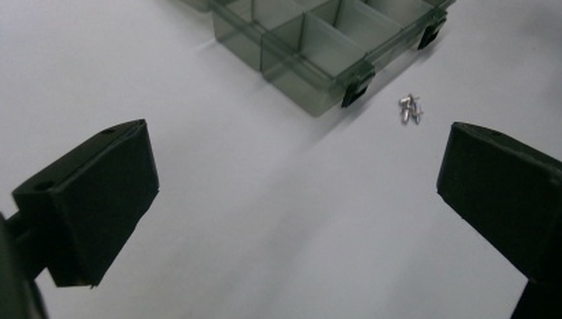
Between the spot at 408,71 and the spot at 516,299, the more distant from the lens is the spot at 408,71.
Comparing how far the spot at 389,65 and the spot at 229,196 are from the camera, the farther is the spot at 389,65.
Comparing the spot at 163,188 with the box at 319,41, the object at greater depth is the box at 319,41.
The picture puts the screws at 409,107 at a depth of 245 millimetres.
